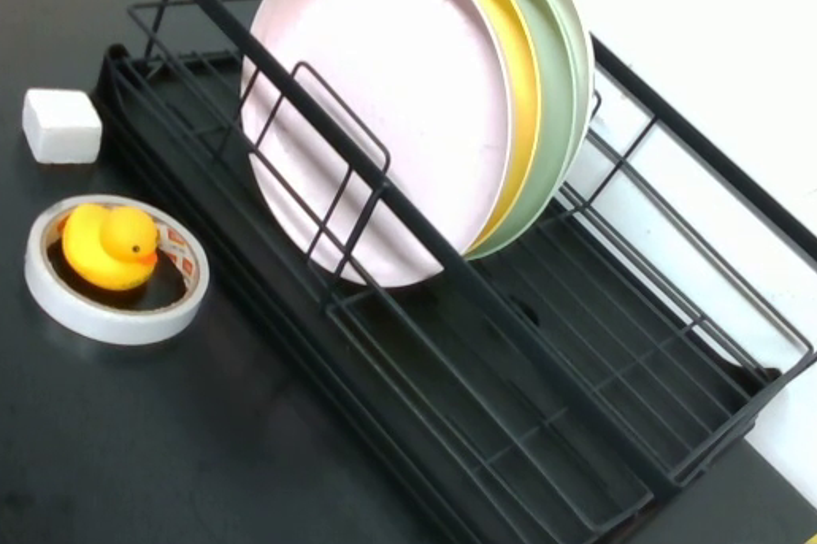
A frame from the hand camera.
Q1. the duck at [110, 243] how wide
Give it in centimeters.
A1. About 4.7 centimeters across.

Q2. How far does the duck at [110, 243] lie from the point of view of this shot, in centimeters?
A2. It's 49.9 centimeters away.

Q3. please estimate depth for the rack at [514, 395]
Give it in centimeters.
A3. That's 59.1 centimeters.

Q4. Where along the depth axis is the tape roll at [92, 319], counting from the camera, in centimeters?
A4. About 48.3 centimeters from the camera.

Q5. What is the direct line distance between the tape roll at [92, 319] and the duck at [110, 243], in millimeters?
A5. I'd say 43 millimeters.

